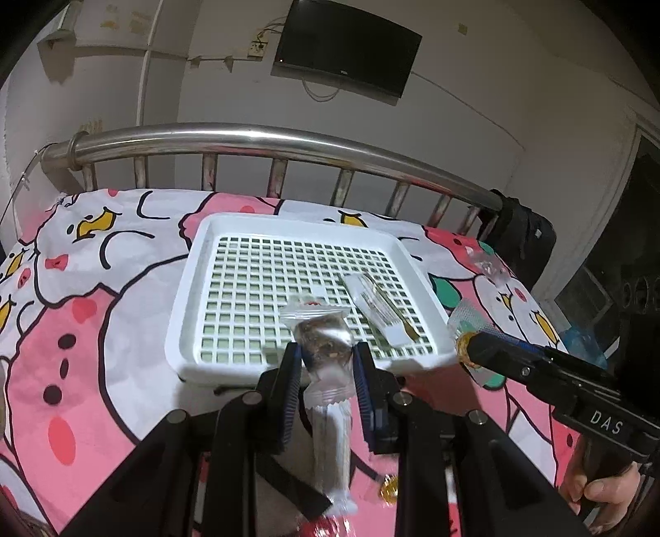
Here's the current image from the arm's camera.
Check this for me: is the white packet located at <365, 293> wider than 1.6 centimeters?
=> yep
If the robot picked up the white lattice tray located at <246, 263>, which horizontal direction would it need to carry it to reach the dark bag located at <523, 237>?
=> right
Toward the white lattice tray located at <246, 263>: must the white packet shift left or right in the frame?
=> left
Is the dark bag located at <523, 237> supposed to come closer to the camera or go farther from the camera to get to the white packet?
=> closer
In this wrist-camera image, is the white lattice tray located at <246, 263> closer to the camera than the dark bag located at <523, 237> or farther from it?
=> closer
